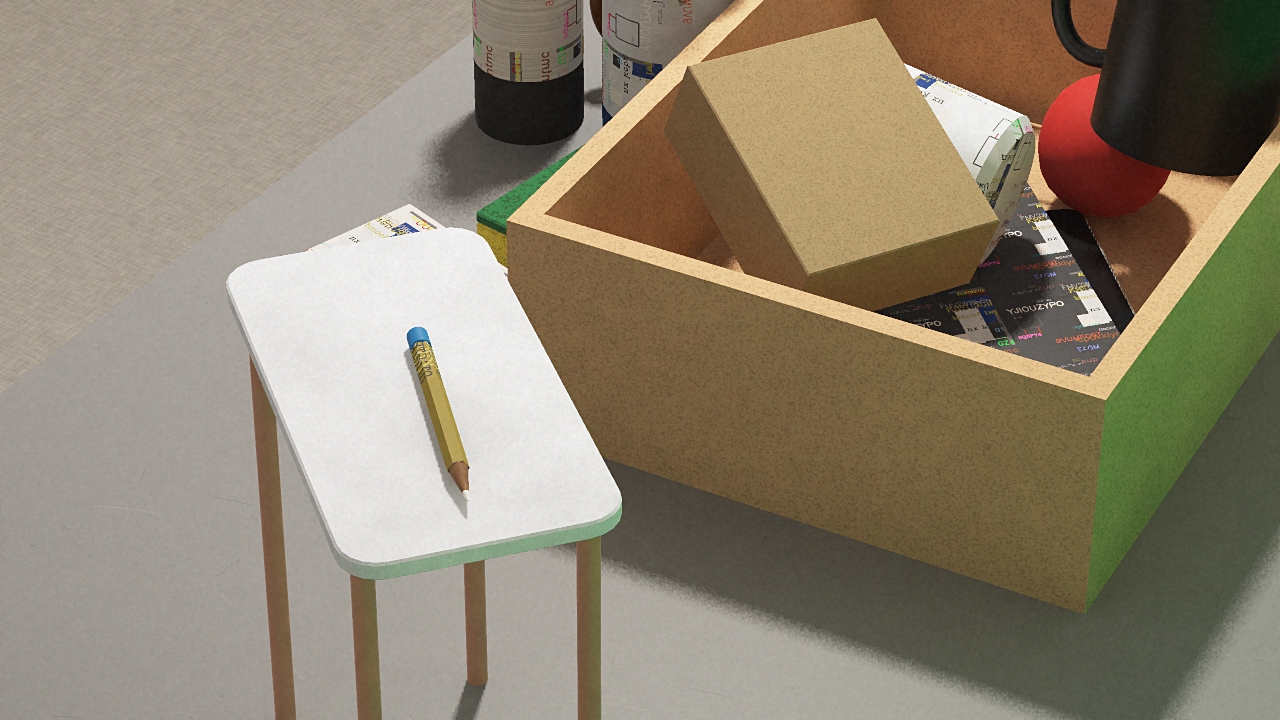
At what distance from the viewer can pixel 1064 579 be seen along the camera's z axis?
1.617 metres

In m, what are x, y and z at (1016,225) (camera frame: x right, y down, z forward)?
(0.193, -0.069, 1.830)

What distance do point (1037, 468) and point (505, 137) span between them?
46.8cm

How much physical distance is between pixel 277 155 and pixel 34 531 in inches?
58.41

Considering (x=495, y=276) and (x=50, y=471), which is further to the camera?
(x=50, y=471)

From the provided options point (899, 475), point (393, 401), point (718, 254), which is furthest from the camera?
point (718, 254)

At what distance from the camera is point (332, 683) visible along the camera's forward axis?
5.187 ft

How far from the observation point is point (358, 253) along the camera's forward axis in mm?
1451

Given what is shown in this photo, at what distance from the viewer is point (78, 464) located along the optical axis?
1711 millimetres

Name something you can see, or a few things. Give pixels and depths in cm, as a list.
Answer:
- box [831,169]: 166.4 cm

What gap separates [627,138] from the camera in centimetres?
173.4

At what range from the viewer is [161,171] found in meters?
3.107

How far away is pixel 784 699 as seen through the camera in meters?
1.573

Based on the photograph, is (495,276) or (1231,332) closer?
(495,276)

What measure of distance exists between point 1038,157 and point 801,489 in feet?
1.141

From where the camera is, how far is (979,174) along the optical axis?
5.696 feet

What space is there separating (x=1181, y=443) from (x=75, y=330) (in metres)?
1.412

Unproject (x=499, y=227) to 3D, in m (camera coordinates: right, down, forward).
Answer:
(-0.072, -0.068, 1.835)
